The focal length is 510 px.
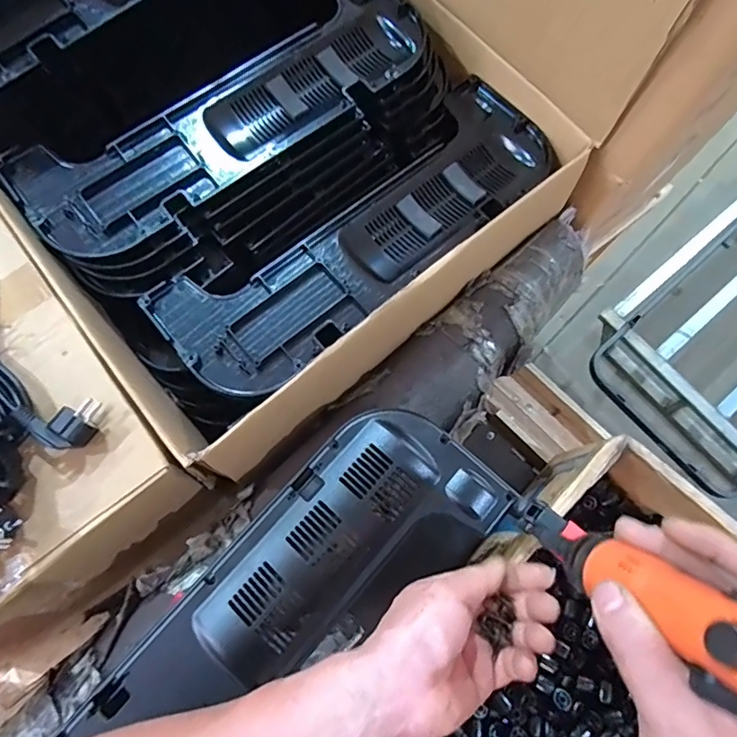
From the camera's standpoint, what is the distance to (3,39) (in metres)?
0.507

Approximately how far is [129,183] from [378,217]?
267 mm

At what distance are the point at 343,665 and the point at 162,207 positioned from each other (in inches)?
17.53

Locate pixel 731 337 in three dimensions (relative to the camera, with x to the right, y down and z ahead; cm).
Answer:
(109.7, -9.5, 155.9)

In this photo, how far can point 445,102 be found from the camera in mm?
630

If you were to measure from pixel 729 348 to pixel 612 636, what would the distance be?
1613mm

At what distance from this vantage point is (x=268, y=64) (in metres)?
0.575

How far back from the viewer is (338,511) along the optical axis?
46.8cm

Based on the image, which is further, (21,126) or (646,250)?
(646,250)

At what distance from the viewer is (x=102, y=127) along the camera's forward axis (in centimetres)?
57.0

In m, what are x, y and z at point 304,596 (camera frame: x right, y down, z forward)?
(-0.056, 0.199, 0.448)

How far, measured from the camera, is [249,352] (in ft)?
1.760

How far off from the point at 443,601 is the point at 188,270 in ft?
1.332

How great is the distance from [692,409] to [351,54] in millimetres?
1310

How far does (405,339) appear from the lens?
60.2cm

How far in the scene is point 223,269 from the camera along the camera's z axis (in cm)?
56.4

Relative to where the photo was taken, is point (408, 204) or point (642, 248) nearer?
point (408, 204)

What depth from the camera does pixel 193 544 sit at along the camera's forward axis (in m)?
0.498

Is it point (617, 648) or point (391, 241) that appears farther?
point (391, 241)

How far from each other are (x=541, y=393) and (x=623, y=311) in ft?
2.620

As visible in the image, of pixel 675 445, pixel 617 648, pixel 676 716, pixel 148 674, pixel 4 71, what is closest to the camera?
pixel 676 716

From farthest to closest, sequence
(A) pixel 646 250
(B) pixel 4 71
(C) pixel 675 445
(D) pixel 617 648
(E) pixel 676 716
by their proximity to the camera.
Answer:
(A) pixel 646 250
(C) pixel 675 445
(B) pixel 4 71
(D) pixel 617 648
(E) pixel 676 716

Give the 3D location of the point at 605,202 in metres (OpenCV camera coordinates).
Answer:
(0.295, -0.206, 0.640)
